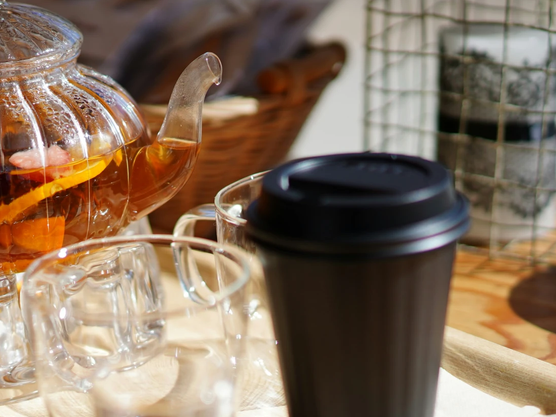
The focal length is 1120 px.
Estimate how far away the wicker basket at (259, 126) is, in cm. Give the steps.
Opposite edges: (153, 229), (342, 44)
Actual span ≈ 19.2 cm
Span in pixels = sqrt((342 - 153)^2 + (229 - 44)^2) = 264 px
Depth = focal length * actual span / span in pixels = 1120 * 19.2 / 264 = 81.5 cm
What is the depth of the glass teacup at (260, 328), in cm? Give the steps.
Opposite edges: (224, 187), (242, 410)
Actual span ≈ 11.8 cm
Span in pixels = sqrt((242 - 224)^2 + (410 - 187)^2) = 224 px
Depth = focal length * actual span / span in pixels = 1120 * 11.8 / 224 = 59.0 cm
